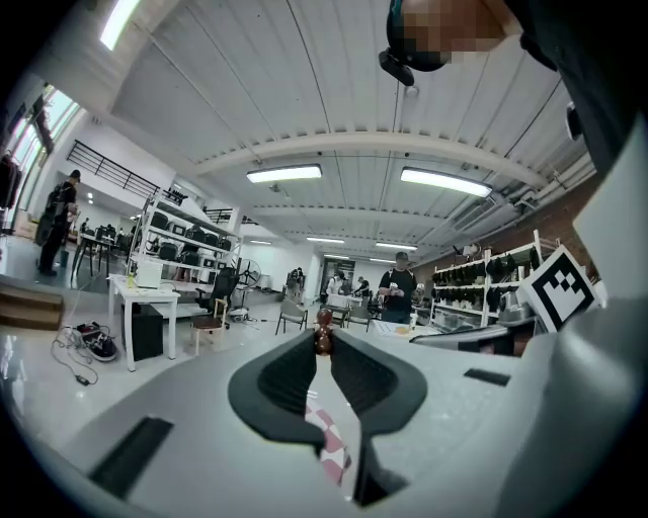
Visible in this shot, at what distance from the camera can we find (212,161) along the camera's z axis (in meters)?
2.00

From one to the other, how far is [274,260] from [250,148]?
3.93 meters

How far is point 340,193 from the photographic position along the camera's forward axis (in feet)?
9.26

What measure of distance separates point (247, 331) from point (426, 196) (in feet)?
13.56

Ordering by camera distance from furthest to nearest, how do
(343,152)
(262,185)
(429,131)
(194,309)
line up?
(262,185) > (194,309) > (343,152) > (429,131)

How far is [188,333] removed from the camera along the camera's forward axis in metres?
1.73

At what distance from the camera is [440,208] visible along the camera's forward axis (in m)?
2.54

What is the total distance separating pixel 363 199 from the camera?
2898mm

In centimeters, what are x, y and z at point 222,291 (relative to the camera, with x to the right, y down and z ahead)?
(-166.3, 57.8, 222.3)

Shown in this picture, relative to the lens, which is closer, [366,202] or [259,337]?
[259,337]

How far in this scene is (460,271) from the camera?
100.17 inches

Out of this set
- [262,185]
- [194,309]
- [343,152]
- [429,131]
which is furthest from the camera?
[262,185]

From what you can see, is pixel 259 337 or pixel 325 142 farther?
pixel 259 337

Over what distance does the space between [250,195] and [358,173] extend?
2.53 m

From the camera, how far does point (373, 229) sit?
4230 mm

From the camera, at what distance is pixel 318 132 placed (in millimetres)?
1529

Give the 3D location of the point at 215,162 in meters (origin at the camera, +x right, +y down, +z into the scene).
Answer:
(-1.777, -1.561, 1.967)

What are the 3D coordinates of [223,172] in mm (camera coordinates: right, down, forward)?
(-1923, -1631, 2415)

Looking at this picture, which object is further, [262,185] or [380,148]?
[262,185]

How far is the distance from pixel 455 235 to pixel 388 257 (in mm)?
2097

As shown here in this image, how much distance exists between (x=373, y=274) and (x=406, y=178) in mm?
3799

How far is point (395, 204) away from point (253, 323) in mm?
3892

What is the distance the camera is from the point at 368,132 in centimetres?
141.7
